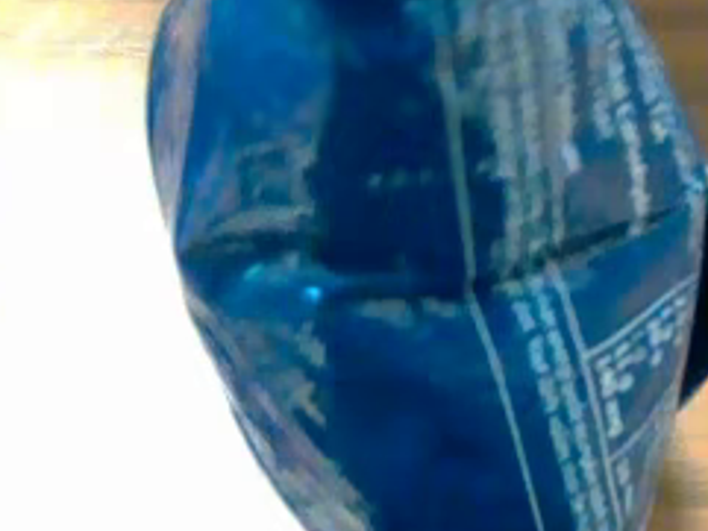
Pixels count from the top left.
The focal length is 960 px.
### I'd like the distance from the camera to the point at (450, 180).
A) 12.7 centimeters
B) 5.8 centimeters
B)

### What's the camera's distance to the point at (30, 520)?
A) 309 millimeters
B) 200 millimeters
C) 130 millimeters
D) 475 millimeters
C)

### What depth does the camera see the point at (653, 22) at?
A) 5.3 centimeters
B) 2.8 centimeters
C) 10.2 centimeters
C)

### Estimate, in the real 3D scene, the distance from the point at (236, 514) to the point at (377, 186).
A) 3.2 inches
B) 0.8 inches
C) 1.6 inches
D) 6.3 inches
A)

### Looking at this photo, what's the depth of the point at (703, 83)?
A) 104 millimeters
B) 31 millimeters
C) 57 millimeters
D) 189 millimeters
A)

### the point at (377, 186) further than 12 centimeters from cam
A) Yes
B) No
B)

